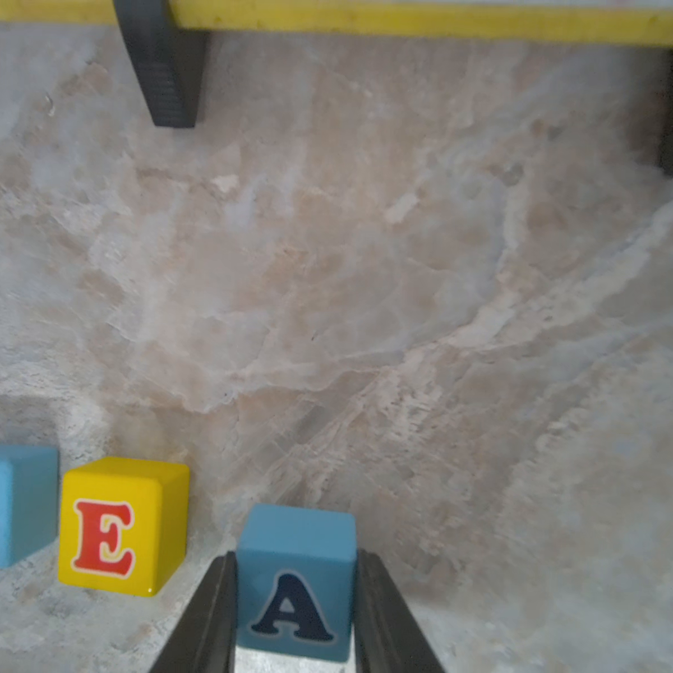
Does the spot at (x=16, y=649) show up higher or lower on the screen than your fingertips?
lower
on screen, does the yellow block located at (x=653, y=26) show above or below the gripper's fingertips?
above
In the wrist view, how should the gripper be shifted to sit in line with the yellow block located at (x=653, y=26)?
right by 0.078 m, up by 0.111 m
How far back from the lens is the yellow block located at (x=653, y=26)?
0.084 m
